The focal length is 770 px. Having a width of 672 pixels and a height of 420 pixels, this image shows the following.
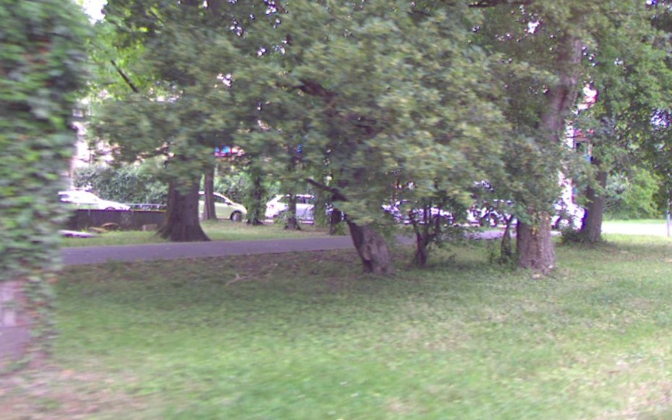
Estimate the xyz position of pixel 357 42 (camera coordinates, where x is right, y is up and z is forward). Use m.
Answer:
(0.18, 1.60, 7.71)

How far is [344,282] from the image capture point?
506 inches

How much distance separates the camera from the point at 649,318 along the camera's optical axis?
9756 mm

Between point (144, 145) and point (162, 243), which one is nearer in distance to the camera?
point (144, 145)

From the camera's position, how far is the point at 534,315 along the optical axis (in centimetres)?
973

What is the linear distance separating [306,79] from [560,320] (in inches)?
157

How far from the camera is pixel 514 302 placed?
1070 cm

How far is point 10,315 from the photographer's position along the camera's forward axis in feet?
25.6

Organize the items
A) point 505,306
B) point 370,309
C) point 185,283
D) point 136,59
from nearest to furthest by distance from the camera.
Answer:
point 136,59, point 370,309, point 505,306, point 185,283

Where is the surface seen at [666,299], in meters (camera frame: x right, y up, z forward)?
(4.26, -1.13, 11.27)

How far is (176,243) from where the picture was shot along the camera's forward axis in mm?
17432

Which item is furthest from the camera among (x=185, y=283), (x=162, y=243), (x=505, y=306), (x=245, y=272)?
(x=162, y=243)

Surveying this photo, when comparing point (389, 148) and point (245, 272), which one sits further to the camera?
point (245, 272)

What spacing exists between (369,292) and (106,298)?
12.7 ft

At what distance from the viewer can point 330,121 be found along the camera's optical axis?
8481 millimetres

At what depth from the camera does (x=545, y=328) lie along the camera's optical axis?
29.2 feet

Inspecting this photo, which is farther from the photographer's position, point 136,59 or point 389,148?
point 136,59

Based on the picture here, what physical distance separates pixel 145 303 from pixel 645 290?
288 inches

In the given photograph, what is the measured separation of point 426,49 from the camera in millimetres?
8555

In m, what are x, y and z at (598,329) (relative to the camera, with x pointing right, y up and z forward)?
(2.69, -1.21, 8.89)

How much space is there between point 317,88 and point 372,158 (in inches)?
60.8

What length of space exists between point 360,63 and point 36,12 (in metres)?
3.64

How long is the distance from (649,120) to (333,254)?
40.9 ft
